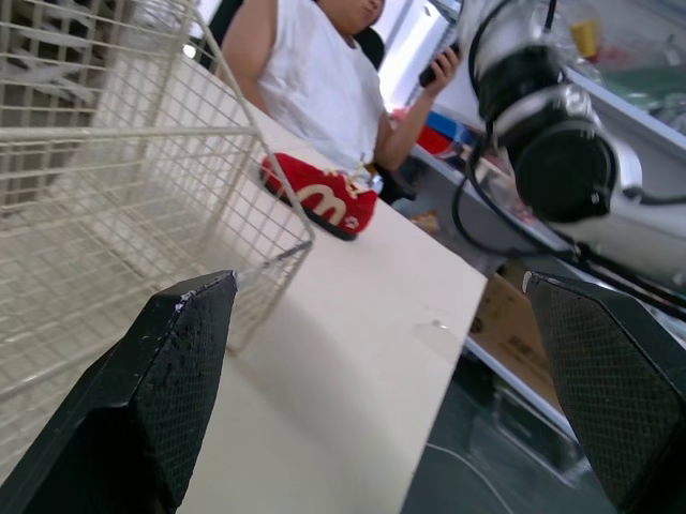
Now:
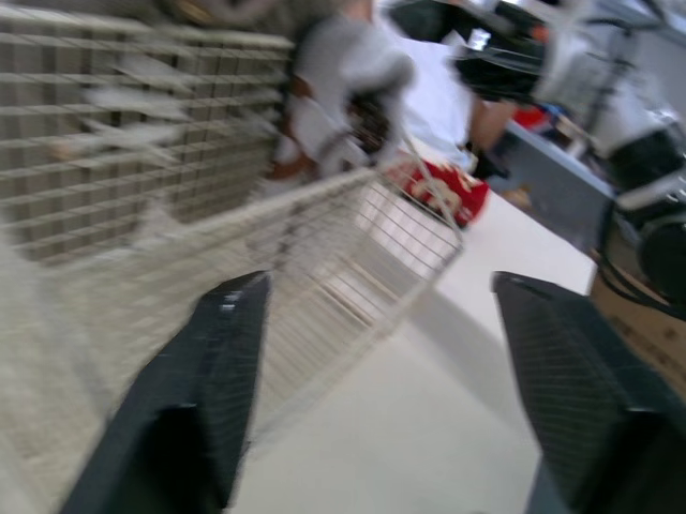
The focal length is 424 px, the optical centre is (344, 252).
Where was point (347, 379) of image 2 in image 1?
hidden
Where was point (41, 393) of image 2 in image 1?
out of view
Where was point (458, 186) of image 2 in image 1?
[343, 193]
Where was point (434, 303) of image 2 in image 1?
[302, 313]
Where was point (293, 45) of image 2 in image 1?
out of view
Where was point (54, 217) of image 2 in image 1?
out of view
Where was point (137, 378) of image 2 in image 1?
on the gripper
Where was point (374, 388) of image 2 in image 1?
hidden
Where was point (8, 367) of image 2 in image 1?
out of view
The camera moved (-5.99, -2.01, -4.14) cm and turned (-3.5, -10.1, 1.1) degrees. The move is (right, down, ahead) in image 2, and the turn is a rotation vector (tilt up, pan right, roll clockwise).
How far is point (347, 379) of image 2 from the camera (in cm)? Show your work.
In image 1: hidden, so can't triangulate
Estimated depth ≈ 30.7 cm
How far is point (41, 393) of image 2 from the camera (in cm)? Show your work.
In image 1: out of view, so can't triangulate
Estimated depth ≈ 21.6 cm
